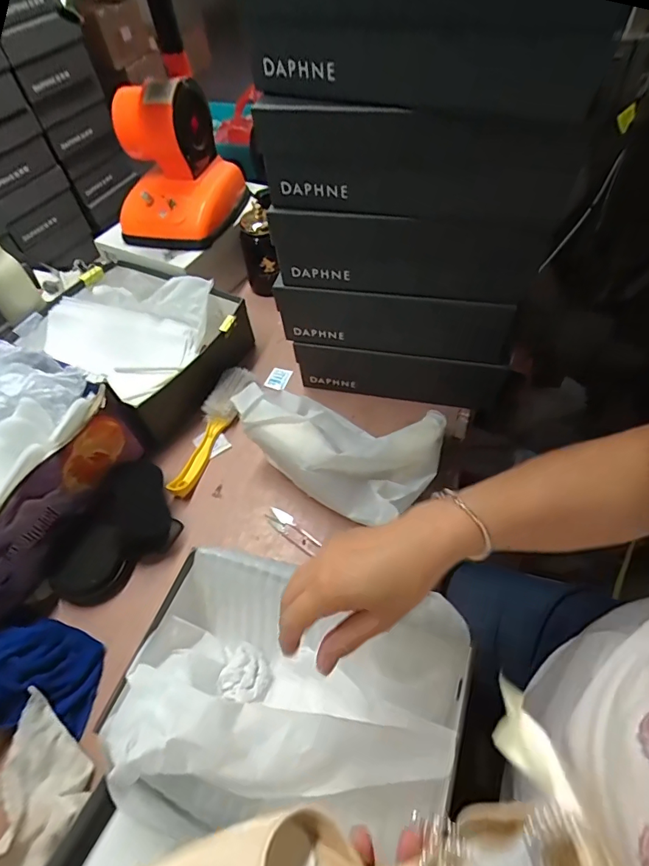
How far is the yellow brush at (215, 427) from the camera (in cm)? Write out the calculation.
Opposite edges: (241, 368), (176, 498)
Physical span across the line of sight ≈ 21.5 cm
Span in pixels = √((241 - 176)² + (498 - 368)²) = 145 px
Focal length ≈ 450 px
Depth = focal length · physical span / span in pixels = 450 · 21.5 / 145 = 66.7 cm
